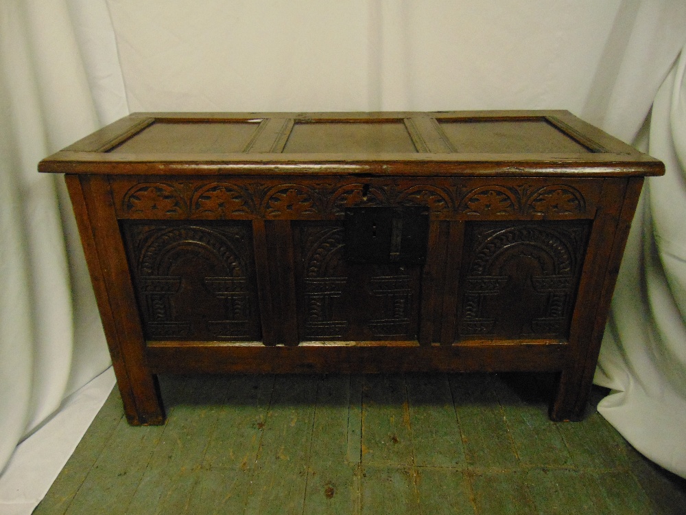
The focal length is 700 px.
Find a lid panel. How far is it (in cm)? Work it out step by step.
Location: (508, 137)
Edges: (444, 132), (589, 151)
Span in pixels = sqrt((589 - 444)^2 + (151 - 132)^2) = 146 px
Physical span ≈ 31.0 cm
Distance from the camera = focal length * physical span / span in pixels = 700 * 31.0 / 146 = 148.6 cm
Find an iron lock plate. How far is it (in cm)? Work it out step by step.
Location: (386, 235)
Edges: (344, 235), (428, 234)
Span in pixels = sqrt((428 - 344)^2 + (235 - 234)^2) = 84 px
Physical span ≈ 16.6 cm
Distance from the camera = focal length * physical span / span in pixels = 700 * 16.6 / 84 = 138.3 cm
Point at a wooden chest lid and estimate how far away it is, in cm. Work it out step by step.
Location: (351, 144)
Edges: (49, 158), (658, 163)
Span in pixels = sqrt((658 - 49)^2 + (163 - 158)^2) = 609 px
Physical span ≈ 123.9 cm
Distance from the camera = focal length * physical span / span in pixels = 700 * 123.9 / 609 = 142.4 cm
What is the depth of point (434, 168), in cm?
130.3
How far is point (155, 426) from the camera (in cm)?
158.7
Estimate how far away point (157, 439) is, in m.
1.552
